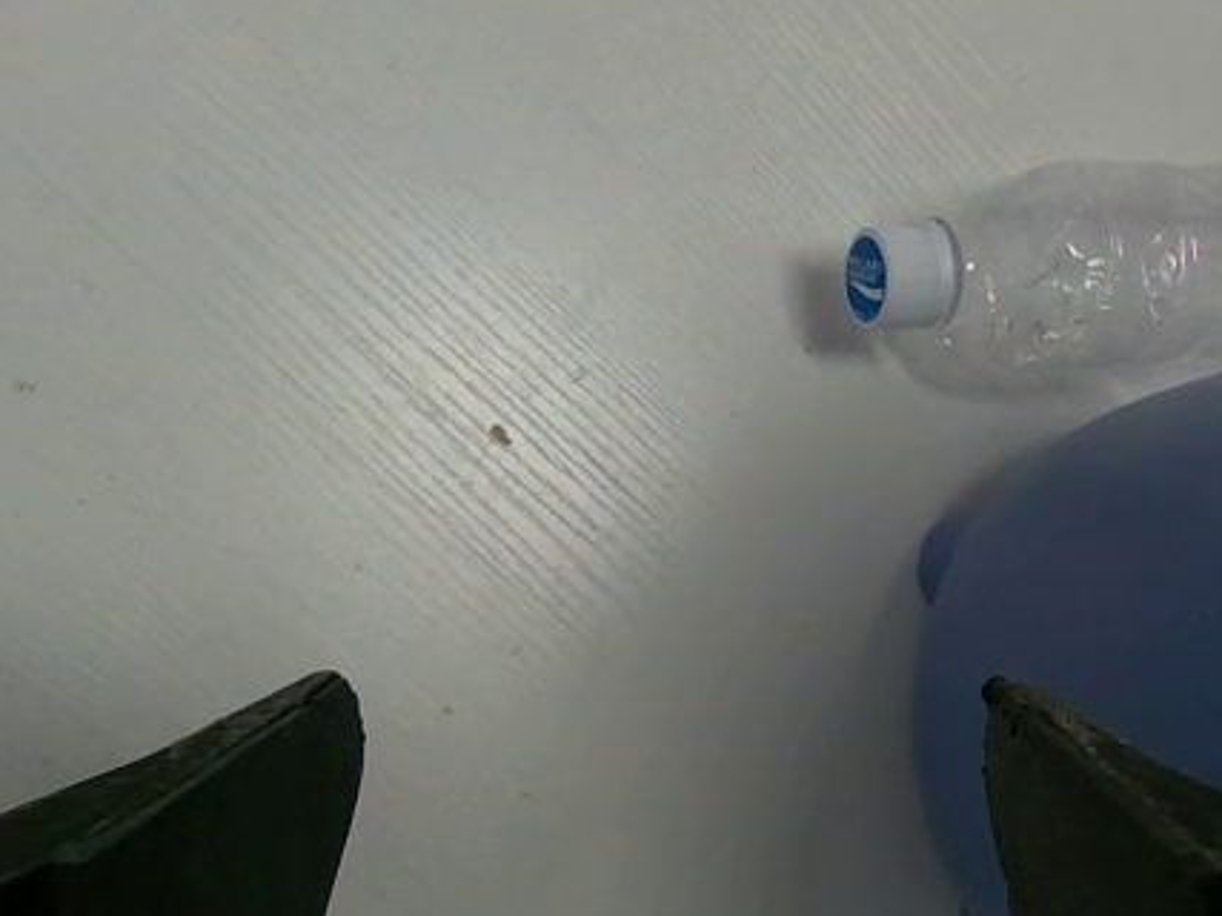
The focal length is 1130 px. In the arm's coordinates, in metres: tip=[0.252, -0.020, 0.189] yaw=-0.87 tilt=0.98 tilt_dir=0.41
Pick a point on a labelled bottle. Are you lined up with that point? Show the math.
Labelled bottle: at (1083, 270)
Spot straight below the gripper: (442, 655)
Error right in the picture ≈ 0.176 m
Error up in the picture ≈ 0.112 m
Picture right, in the arm's axes = (cos(yaw), sin(yaw)) = (cos(-0.87), sin(-0.87)) = (0.645, -0.764)
Picture up, in the arm's axes = (-sin(yaw), cos(yaw)) = (0.764, 0.645)
Move = error right · picture right + error up · picture up = 0.176 · (0.645, -0.764) + 0.112 · (0.764, 0.645) = (0.199, -0.062) m
New position = tip + move = (0.252, -0.020) + (0.199, -0.062) = (0.451, -0.082) m
Length of the move = √(0.199² + (-0.062)²) = 0.208 m
Lined up (within 0.02 m)? 0.208 ≥ 0.02, so no
